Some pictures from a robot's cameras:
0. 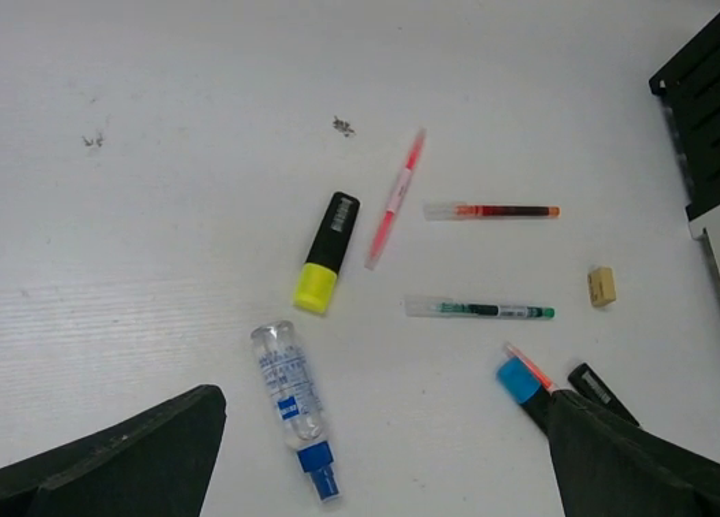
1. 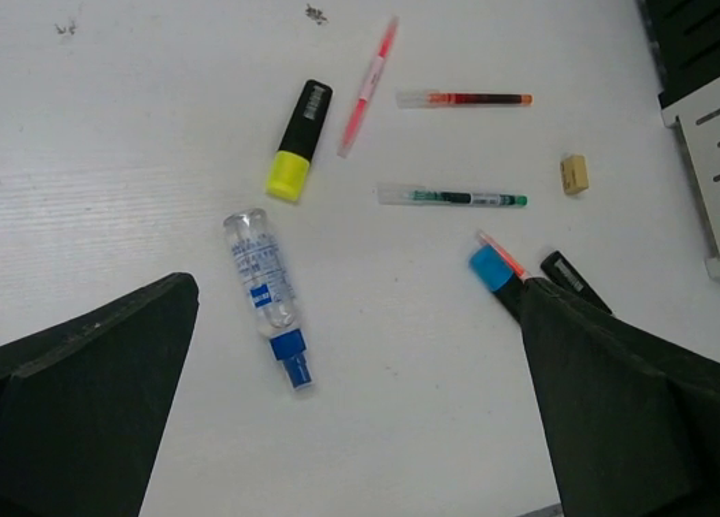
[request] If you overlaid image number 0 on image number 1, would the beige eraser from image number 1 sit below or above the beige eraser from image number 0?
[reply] above
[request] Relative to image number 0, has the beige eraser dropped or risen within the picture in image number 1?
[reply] risen
